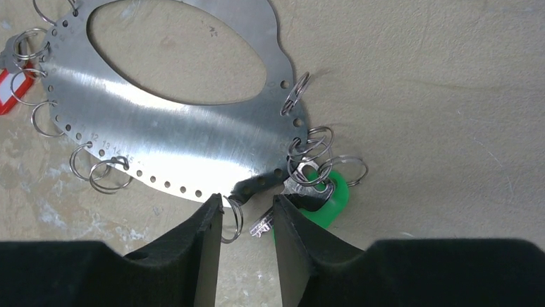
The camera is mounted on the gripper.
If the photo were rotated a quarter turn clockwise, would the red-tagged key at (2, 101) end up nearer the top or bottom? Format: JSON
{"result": "top"}
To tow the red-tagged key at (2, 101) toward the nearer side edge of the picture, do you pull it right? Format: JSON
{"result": "no"}
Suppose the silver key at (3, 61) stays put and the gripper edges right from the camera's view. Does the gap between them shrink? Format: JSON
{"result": "no"}
